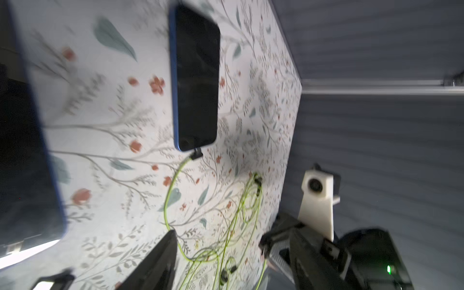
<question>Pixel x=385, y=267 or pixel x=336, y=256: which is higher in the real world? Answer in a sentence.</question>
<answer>Pixel x=385, y=267 is higher.</answer>
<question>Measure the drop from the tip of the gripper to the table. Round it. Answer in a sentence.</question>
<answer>The drop is 5in.</answer>
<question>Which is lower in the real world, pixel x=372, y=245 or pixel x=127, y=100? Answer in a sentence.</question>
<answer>Pixel x=127, y=100 is lower.</answer>
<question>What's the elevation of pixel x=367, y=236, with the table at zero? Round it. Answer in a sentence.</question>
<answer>It's 8in up.</answer>
